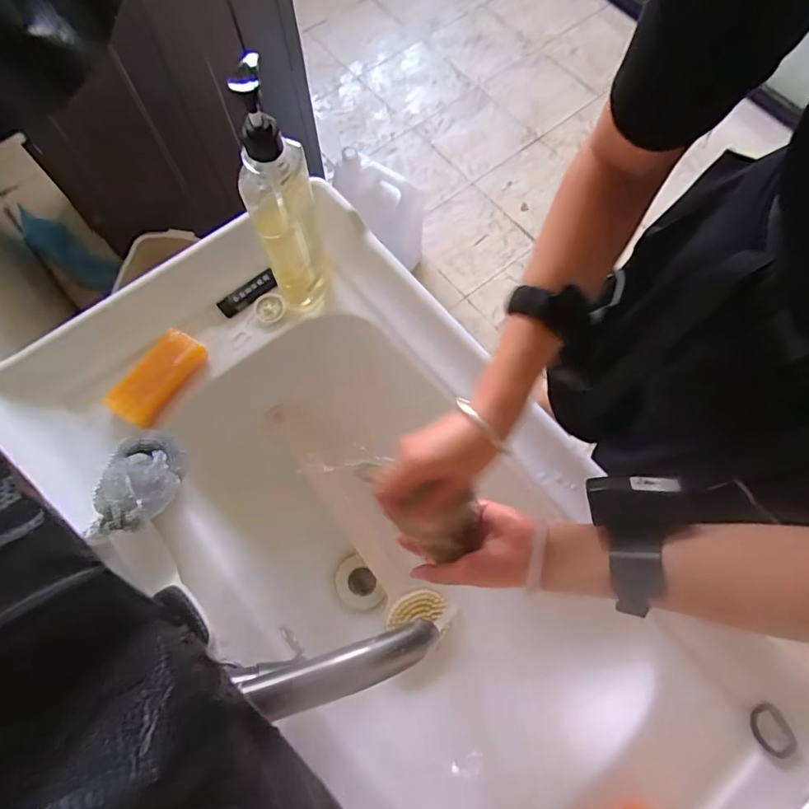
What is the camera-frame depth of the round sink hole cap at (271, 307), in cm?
60.3
